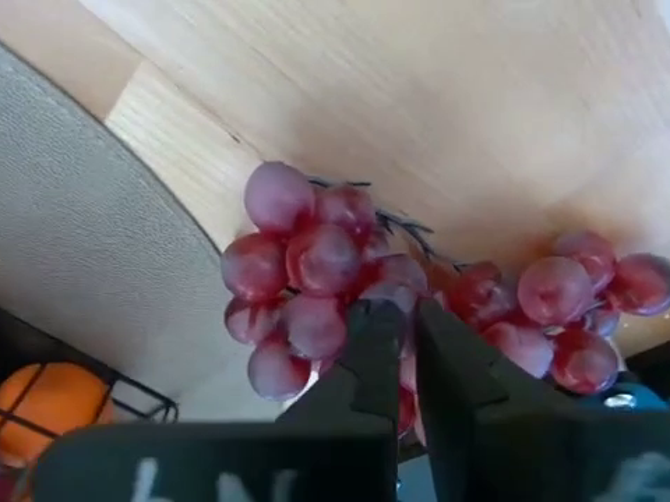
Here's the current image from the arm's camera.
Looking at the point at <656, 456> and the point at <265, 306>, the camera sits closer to the point at <656, 456>.
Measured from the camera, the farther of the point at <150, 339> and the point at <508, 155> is the point at <150, 339>.
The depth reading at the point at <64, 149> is 14 cm.
